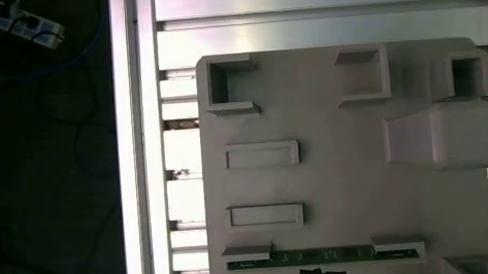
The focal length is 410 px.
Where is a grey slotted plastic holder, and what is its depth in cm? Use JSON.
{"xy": [330, 178], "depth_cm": 31.3}
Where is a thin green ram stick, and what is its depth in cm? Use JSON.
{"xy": [325, 257], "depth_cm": 30.5}
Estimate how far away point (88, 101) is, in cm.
115.6
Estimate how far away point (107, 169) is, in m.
1.15
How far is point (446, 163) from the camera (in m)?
0.18
